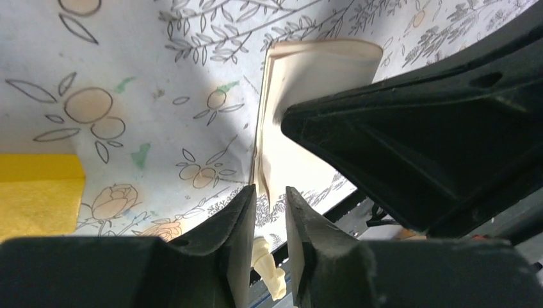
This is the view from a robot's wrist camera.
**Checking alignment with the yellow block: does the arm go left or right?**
left

